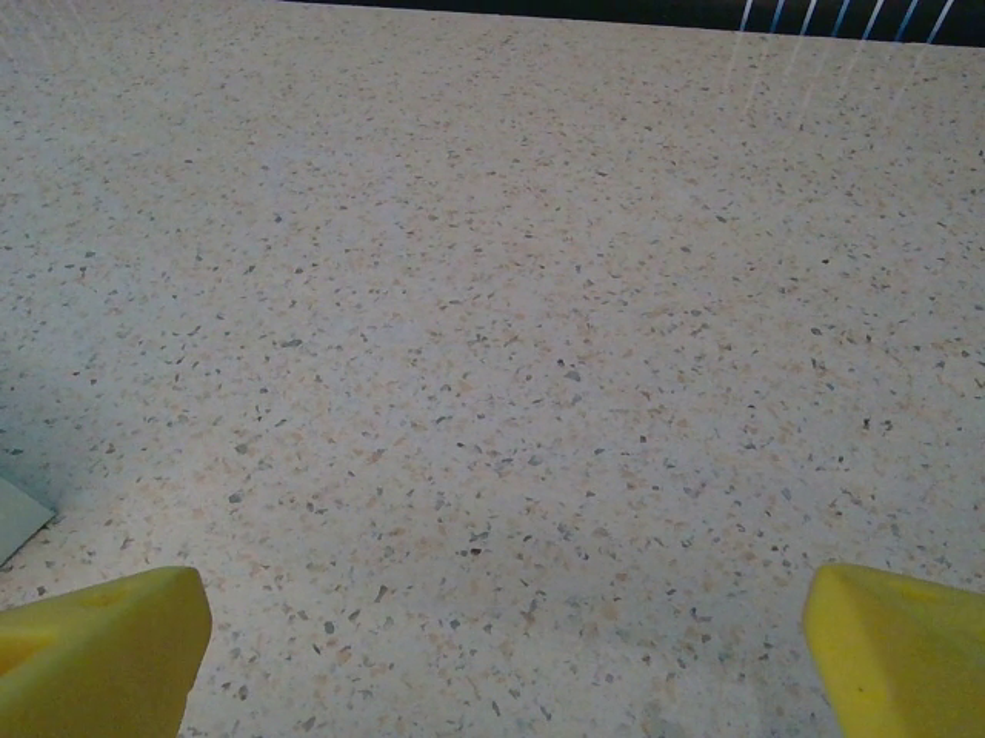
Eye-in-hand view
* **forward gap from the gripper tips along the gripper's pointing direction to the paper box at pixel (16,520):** 7.0 centimetres
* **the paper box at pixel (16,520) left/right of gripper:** left
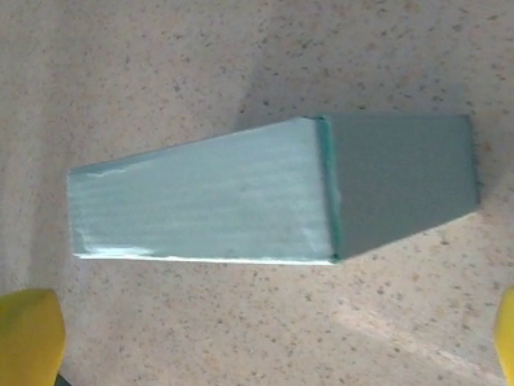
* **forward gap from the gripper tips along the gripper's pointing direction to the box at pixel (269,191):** 5.9 centimetres
